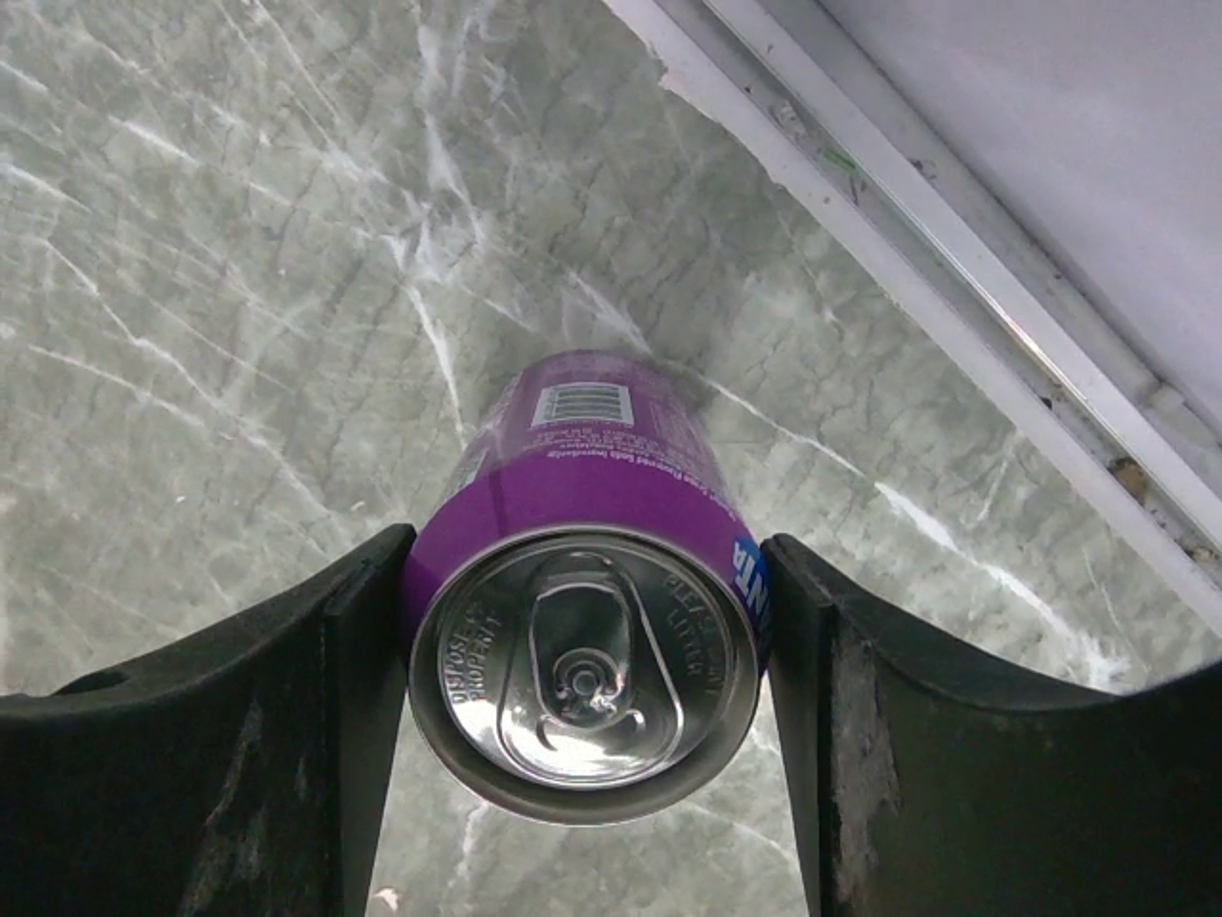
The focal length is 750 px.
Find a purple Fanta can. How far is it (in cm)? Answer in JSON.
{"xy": [583, 621], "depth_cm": 11.2}
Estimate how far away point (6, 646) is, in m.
0.256
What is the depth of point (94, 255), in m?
0.218
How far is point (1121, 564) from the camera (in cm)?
22.7
